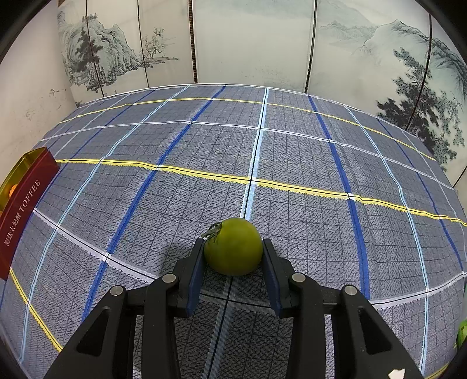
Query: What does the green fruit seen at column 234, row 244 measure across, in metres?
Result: Approximately 0.035 m
